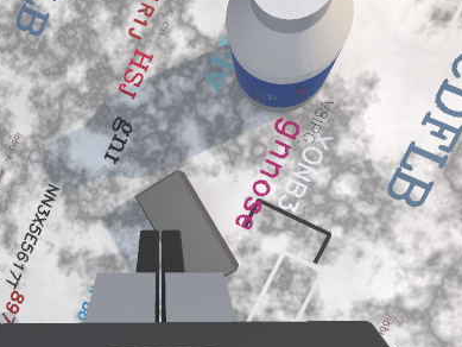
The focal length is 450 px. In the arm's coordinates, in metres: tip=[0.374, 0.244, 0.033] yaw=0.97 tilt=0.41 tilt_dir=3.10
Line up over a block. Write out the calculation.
Block: at (189, 218)
Spot straight below the gripper: (191, 235)
Gap right in the picture ≈ 0.000 m
Gap up in the picture ≈ 0.009 m
Picture right, in the arm's axes = (cos(yaw), sin(yaw)) = (cos(0.97), sin(0.97)) = (0.565, 0.825)
Picture up, in the arm's axes = (-sin(yaw), cos(yaw)) = (-0.825, 0.565)
Move = gap right · picture right + gap up · picture up = 0.000 · (0.565, 0.825) + 0.009 · (-0.825, 0.565) = (-0.007, 0.005) m
Target = tip + move = (0.374, 0.244) + (-0.007, 0.005) = (0.367, 0.249) m
Length of the move = √((-0.007)² + 0.005²) = 0.009 m
Lined up before moving (within 0.02 m)? 0.009 < 0.02, so yes
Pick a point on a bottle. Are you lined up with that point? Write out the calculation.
Bottle: at (289, 21)
Spot straight below the gripper: (191, 235)
Gap right in the picture ≈ 0.048 m
Gap up in the picture ≈ 0.081 m
Picture right, in the arm's axes = (cos(yaw), sin(yaw)) = (cos(0.97), sin(0.97)) = (0.565, 0.825)
Picture up, in the arm's axes = (-sin(yaw), cos(yaw)) = (-0.825, 0.565)
Move = gap right · picture right + gap up · picture up = 0.048 · (0.565, 0.825) + 0.081 · (-0.825, 0.565) = (-0.040, 0.085) m
Target = tip + move = (0.374, 0.244) + (-0.040, 0.085) = (0.334, 0.329) m
Length of the move = √((-0.040)² + 0.085²) = 0.094 m
Lined up (within 0.02 m)? 0.094 ≥ 0.02, so no
